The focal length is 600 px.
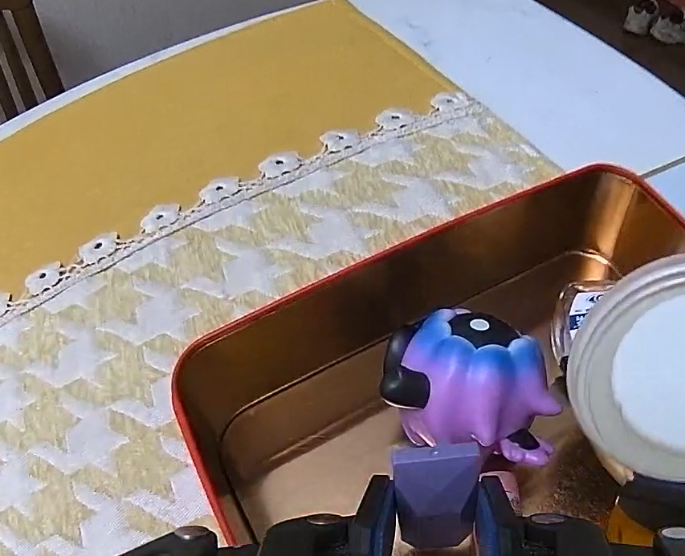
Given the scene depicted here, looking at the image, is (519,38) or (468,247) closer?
(468,247)

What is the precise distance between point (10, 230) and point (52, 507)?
0.590ft

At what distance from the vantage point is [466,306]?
23.6 cm

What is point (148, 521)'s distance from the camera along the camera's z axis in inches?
8.29

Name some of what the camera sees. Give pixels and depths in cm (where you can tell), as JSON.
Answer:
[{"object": "patterned cloth", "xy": [39, 375], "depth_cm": 25.9}, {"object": "small purple block", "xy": [435, 495], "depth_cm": 13.3}, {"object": "small bottle", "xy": [581, 310]}, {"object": "red tin", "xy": [360, 286], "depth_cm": 20.0}]

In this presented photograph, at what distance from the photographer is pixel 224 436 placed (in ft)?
0.696

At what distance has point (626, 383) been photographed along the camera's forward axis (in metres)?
0.140

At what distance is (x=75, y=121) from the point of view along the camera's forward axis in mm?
381

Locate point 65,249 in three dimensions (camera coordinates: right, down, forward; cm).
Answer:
(-15.2, -1.8, 30.5)

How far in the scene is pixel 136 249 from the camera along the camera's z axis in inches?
11.64

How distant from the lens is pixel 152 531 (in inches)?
8.19

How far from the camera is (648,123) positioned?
0.322 m

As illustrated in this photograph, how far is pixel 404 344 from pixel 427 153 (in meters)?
0.157

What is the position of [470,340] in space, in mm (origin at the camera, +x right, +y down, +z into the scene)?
(38, 18, 175)

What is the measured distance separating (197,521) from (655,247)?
8.04 inches

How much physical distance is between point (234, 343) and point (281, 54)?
0.268 meters

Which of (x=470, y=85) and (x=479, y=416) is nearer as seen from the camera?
(x=479, y=416)

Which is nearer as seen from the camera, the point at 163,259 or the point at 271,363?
the point at 271,363
